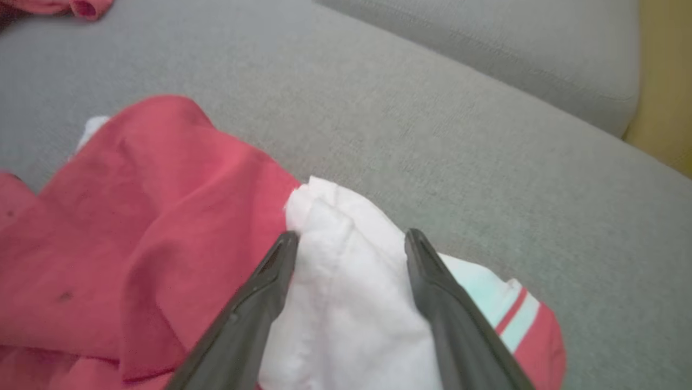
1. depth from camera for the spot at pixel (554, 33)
Approximately 36.6 cm.
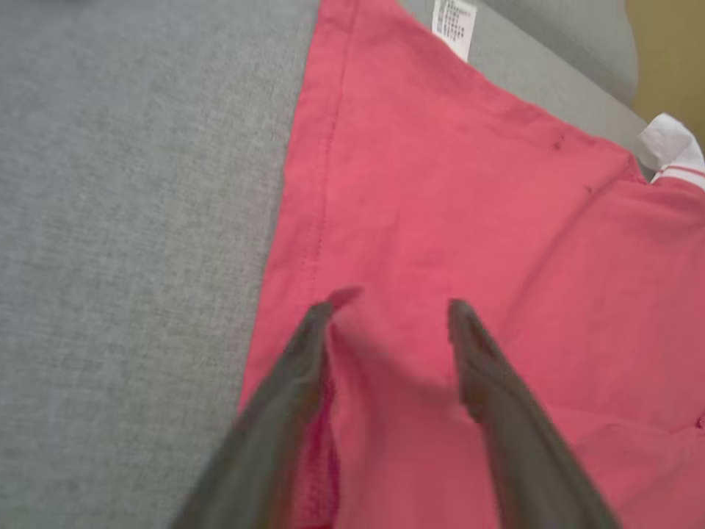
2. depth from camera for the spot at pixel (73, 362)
Approximately 10.3 cm.
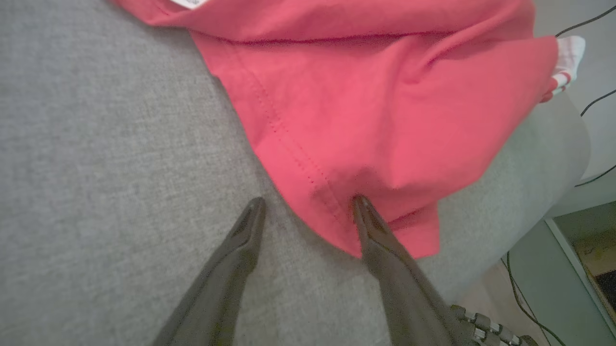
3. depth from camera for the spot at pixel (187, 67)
Approximately 10.5 cm.
